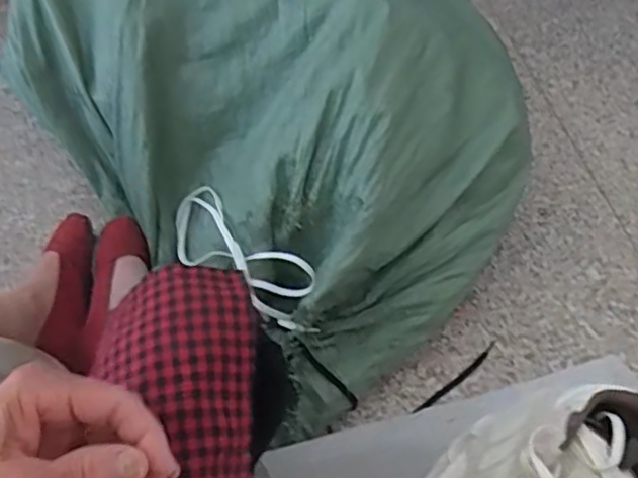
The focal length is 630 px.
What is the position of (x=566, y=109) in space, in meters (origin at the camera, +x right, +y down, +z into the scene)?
(0.420, -0.221, 1.067)

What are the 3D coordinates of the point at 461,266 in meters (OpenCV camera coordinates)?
(0.175, 0.033, 0.779)

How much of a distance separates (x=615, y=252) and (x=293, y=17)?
0.553 m

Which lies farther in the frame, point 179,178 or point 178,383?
point 179,178

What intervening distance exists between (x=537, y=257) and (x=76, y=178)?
72.0 centimetres

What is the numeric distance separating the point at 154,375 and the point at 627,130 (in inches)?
36.82

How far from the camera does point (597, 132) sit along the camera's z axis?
1.032m

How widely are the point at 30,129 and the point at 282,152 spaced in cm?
56.8

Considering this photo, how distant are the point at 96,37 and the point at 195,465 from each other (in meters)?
0.615

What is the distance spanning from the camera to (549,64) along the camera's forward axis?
1.137 metres

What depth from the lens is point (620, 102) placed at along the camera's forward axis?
1.079 meters

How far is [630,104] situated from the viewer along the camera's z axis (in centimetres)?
107.7

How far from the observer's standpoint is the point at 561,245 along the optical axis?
2.982ft

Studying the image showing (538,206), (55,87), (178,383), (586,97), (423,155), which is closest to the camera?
(178,383)

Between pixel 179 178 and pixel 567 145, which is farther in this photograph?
pixel 567 145

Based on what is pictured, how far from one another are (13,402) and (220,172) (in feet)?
1.856

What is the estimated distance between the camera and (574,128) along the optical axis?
1.038 metres

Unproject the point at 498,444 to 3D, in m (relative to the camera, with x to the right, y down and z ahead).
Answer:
(0.155, 0.177, 0.554)

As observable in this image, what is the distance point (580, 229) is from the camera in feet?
3.029

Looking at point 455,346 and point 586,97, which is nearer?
point 455,346

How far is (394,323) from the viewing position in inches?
30.09

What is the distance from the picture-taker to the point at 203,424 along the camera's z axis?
0.367 metres

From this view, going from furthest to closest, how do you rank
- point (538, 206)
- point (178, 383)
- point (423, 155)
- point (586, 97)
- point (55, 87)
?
point (586, 97), point (538, 206), point (55, 87), point (423, 155), point (178, 383)
